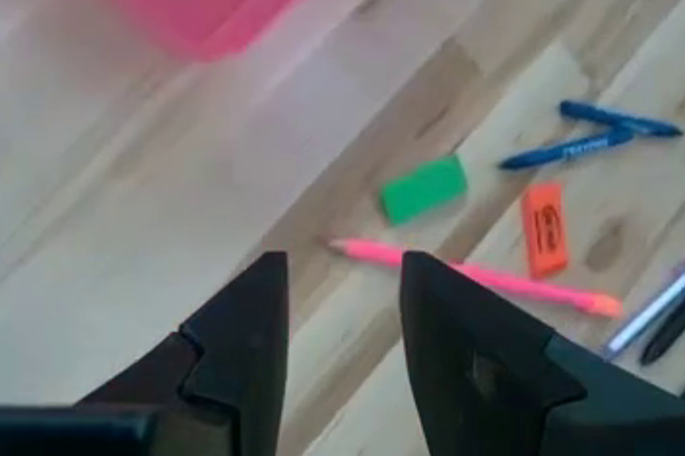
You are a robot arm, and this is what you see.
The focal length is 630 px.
If a robot used the green eraser's position as its estimate of where the orange crayon is, which way would that estimate be off in the image, left or right? left
To keep a tool well away from the green eraser, on which side of the orange crayon should it wait, right or left in the image? right
